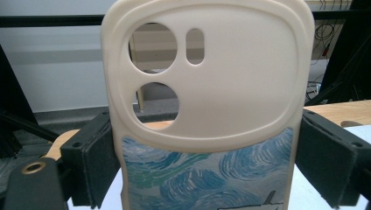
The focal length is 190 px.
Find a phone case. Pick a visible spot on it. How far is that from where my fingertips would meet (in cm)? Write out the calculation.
Where the fingertips would meet: pixel (201, 117), depth: about 11.4 cm
Phone case: pixel (206, 105), depth: about 7.3 cm
Ahead = object depth - fingertip depth = 7.3 - 11.4 = -4.1 cm
Right of the fingertips: about -0.2 cm
Down from the fingertips: about -0.7 cm
Straight-line distance = sqrt(ahead^2 + right^2 + down^2) = sqrt((-4.1)^2 + (-0.2)^2 + (-0.7)^2) = 4.2 cm
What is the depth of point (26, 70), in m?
1.122
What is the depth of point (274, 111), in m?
0.075
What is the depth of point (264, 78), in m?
0.071
